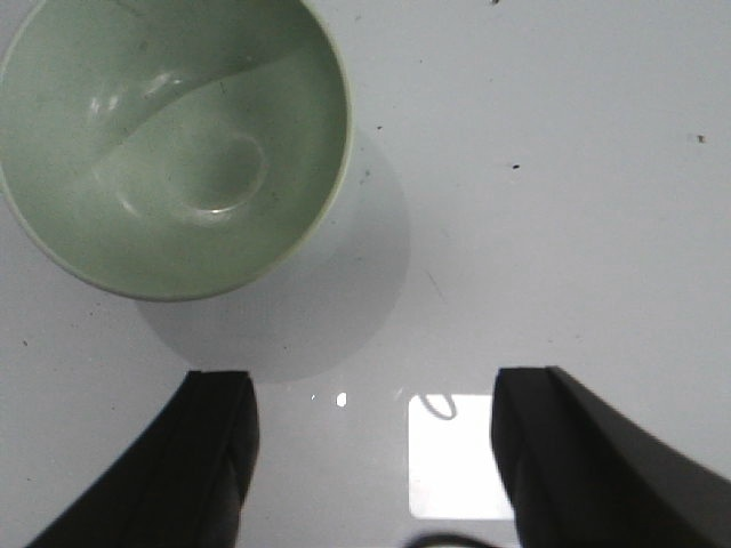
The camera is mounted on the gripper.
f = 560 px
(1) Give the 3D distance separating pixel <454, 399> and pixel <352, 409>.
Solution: Around 4.8 cm
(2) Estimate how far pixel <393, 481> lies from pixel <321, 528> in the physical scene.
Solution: Around 4.0 cm
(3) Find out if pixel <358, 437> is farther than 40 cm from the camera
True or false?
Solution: False
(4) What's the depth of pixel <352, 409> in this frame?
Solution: Around 26.5 cm
